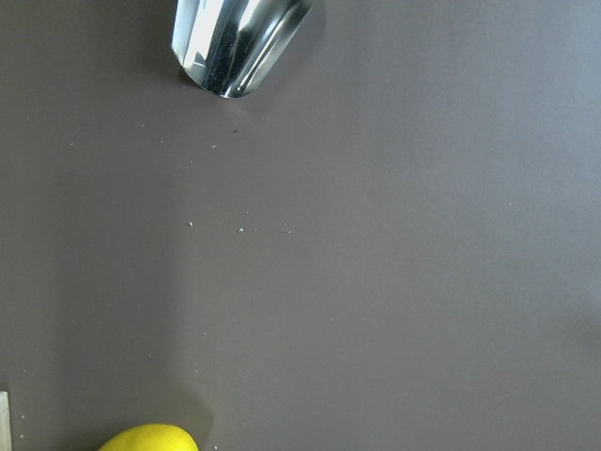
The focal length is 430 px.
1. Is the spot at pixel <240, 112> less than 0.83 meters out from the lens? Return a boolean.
true
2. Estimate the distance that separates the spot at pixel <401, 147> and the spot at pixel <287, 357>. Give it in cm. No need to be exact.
The distance is about 19 centimeters.
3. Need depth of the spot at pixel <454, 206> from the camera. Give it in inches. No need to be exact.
The depth is 14 inches.
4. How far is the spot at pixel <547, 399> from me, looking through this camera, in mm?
Close to 375 millimeters.
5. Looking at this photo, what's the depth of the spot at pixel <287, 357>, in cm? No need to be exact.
Close to 35 centimeters.
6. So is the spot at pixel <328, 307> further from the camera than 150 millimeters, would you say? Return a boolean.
true
